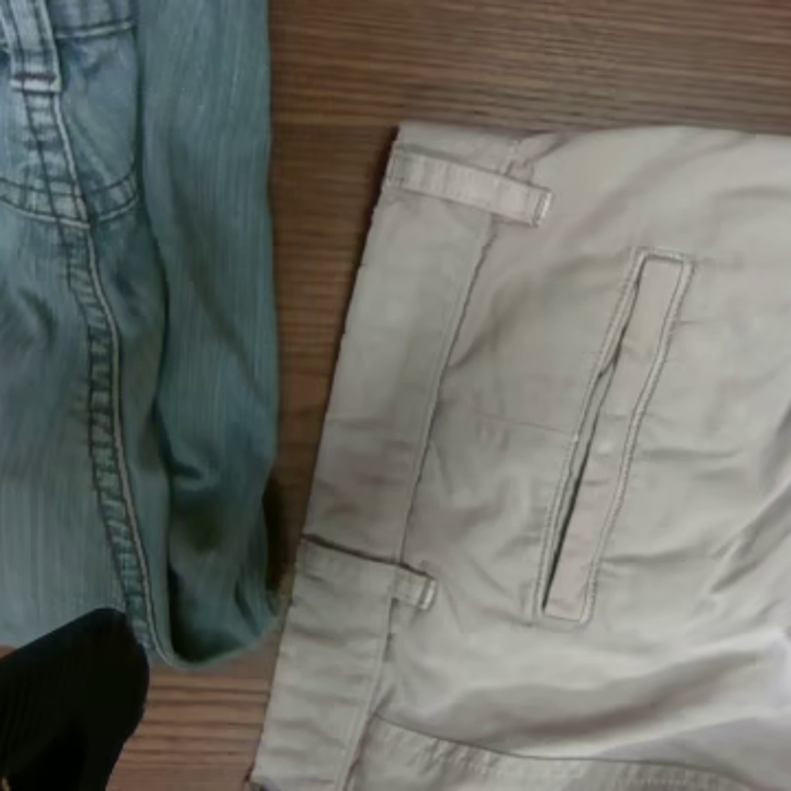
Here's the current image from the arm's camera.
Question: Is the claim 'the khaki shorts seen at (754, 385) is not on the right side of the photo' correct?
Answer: No.

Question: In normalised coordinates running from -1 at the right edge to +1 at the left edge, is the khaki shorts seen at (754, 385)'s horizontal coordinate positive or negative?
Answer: Negative.

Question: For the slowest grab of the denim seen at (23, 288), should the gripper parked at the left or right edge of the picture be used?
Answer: Right.

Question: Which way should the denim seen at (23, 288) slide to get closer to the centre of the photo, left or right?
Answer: Right.

